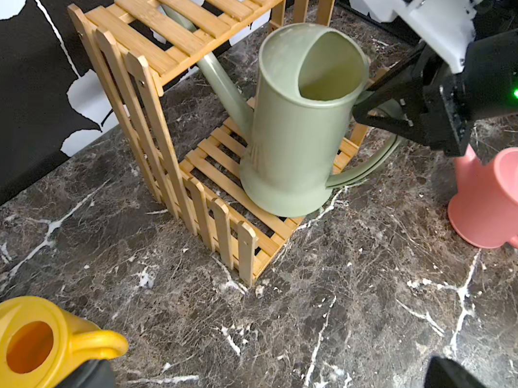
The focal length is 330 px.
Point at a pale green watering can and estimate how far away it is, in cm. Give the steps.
Location: (312, 77)
Edges: (273, 31), (332, 189)
Span in pixels = sqrt((332 - 273)^2 + (189 - 31)^2) = 169 px
Actual span ≈ 20.6 cm
Distance from the camera = focal length * actual span / span in pixels = 330 * 20.6 / 169 = 40.2 cm
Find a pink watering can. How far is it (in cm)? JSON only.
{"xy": [513, 192], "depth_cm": 41.4}
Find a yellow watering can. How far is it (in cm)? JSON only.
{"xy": [25, 343], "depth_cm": 31.2}
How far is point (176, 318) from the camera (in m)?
0.429
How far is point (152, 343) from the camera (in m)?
0.412
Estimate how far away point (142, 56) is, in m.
0.239
